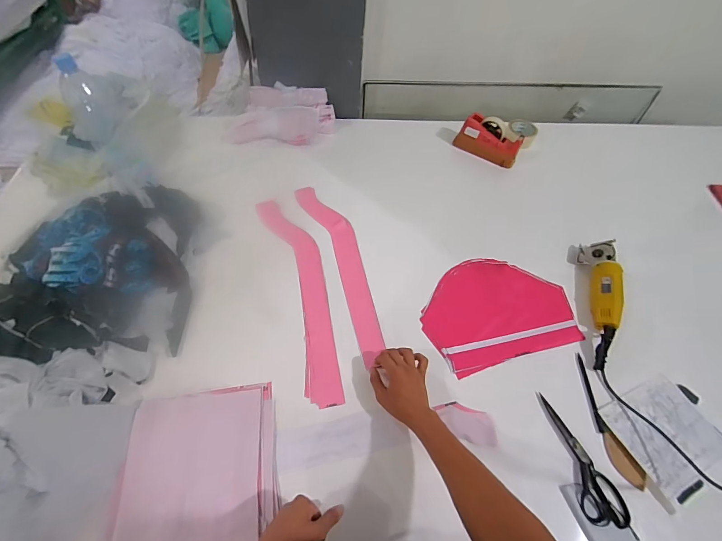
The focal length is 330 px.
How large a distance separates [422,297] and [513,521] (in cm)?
44.7

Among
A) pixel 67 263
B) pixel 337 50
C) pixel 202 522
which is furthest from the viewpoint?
pixel 337 50

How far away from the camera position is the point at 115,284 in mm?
656

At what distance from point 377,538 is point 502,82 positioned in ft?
5.187

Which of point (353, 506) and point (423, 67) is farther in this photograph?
point (423, 67)

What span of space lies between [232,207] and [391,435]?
2.222 ft

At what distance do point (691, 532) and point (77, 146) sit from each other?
1.526 metres

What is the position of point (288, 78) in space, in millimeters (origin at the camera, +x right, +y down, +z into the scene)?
(-226, -598, 1030)

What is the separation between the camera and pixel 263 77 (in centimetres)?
104.2

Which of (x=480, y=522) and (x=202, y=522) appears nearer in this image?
(x=480, y=522)

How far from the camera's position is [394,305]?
2.504 ft

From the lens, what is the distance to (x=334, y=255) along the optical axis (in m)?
0.817

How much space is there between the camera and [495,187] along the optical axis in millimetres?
1215

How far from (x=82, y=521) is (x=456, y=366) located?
2.260ft

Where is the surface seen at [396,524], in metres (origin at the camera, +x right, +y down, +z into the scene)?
(0.058, 0.418, 0.543)

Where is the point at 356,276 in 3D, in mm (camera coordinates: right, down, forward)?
(-11, 15, 796)

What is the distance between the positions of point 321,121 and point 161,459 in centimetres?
98.2

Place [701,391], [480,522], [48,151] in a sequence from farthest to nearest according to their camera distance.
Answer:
[701,391] → [48,151] → [480,522]

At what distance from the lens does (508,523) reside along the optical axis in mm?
395

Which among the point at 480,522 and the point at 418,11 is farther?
the point at 418,11

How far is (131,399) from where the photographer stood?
0.614 m

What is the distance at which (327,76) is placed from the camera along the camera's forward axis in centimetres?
104.2

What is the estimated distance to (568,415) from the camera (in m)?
0.646
